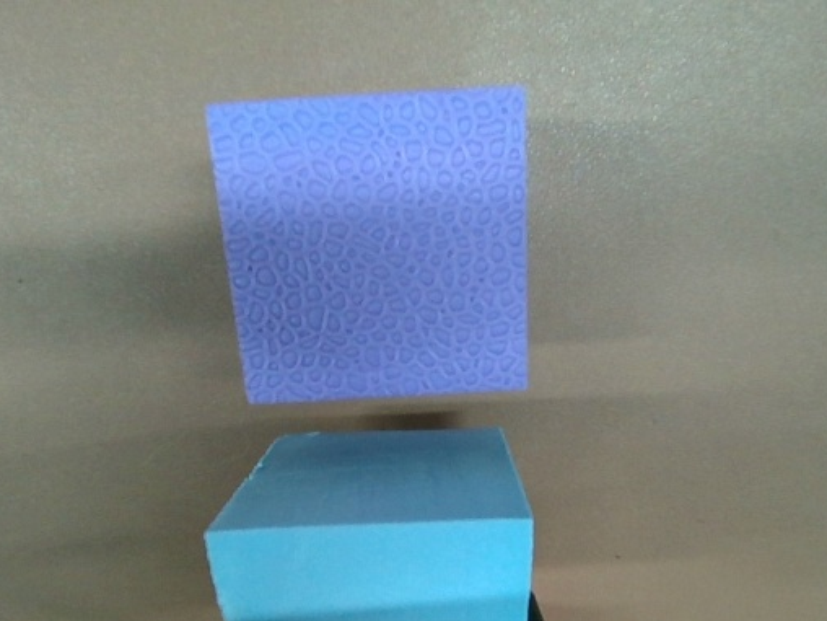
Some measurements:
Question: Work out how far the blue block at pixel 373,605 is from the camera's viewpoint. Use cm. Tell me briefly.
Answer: The blue block at pixel 373,605 appears at a camera distance of 12.3 cm.

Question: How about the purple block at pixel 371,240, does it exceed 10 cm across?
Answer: no

